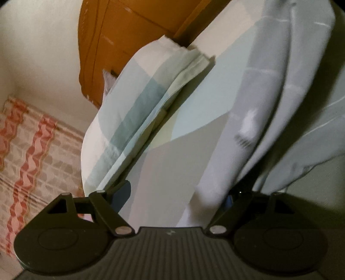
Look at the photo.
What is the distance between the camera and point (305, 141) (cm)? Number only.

8.5

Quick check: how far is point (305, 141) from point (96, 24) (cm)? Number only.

104.1

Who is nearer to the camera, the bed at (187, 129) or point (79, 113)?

bed at (187, 129)

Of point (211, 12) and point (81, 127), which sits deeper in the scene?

point (81, 127)

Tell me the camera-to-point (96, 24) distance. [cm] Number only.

65.9

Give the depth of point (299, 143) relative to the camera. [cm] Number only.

9.0

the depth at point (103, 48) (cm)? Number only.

79.9

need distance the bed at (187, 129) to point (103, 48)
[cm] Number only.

89.0

